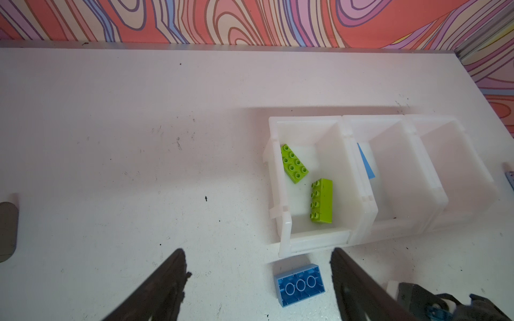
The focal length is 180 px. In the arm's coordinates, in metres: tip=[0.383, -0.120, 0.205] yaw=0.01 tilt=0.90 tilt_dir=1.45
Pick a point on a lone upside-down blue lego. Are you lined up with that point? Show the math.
Lone upside-down blue lego: pixel (300, 285)
Where the gripper would land if lowered straight down: (234, 250)
Gap right in the image ≈ 0.093 m
Gap up in the image ≈ -0.041 m
Image right, in the arm's axes = (cos(yaw), sin(yaw)) = (cos(0.01), sin(0.01)) = (1.000, 0.010)
Image up, in the arm's axes = (-sin(yaw), cos(yaw)) = (-0.010, 1.000)
Move = gap right * image right + gap up * image up = 0.093 * (1.000, 0.010) + (-0.041) * (-0.010, 1.000) = (0.093, -0.040) m
Goal = tip + move = (0.383, -0.120) + (0.093, -0.040) = (0.476, -0.160) m
Distance to move = sqrt(0.093^2 + (-0.040)^2) = 0.101 m
Lined up (within 0.02 m)? 0.101 >= 0.02, so no
